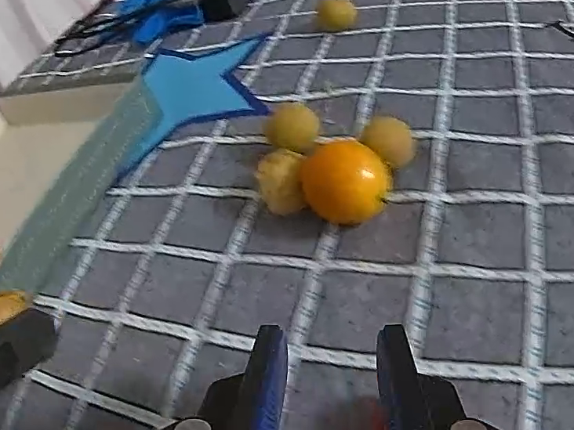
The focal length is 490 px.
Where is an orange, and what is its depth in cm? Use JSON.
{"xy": [346, 179], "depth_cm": 19.0}
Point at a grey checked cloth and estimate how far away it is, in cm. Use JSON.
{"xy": [550, 258], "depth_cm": 17.3}
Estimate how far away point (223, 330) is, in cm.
18.7
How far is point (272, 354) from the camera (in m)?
0.106
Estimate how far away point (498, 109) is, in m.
0.236
